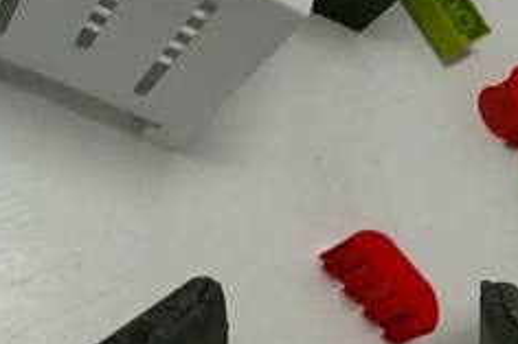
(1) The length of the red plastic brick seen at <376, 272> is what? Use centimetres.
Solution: A ruler laid along the red plastic brick seen at <376, 272> would read about 6.1 cm.
